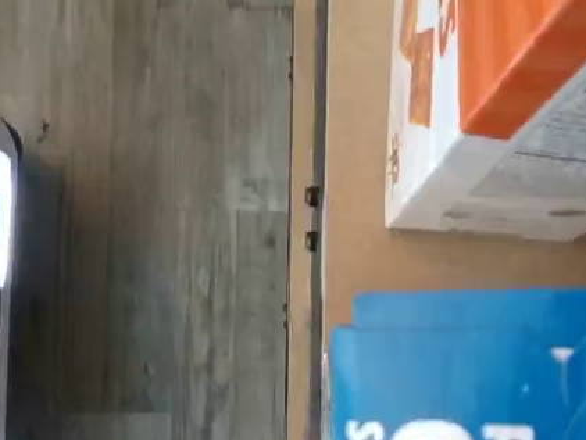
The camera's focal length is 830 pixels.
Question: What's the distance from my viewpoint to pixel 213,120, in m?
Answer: 1.082m

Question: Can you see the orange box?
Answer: yes

